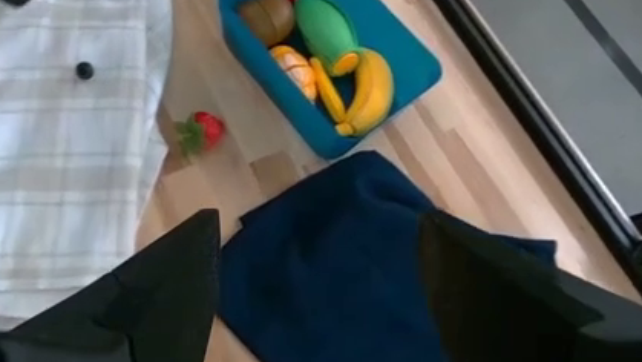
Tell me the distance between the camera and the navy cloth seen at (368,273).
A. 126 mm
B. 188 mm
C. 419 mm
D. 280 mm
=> C.
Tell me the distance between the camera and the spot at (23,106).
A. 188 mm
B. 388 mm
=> B.
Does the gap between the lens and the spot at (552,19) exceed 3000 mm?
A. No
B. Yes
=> A.
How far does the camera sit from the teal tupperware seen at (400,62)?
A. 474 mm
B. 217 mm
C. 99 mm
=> A.
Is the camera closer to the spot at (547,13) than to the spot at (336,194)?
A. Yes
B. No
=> B.
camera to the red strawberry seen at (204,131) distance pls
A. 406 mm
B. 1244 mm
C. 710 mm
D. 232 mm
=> A.
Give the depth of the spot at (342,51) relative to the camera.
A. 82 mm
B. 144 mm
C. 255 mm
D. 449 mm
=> D.
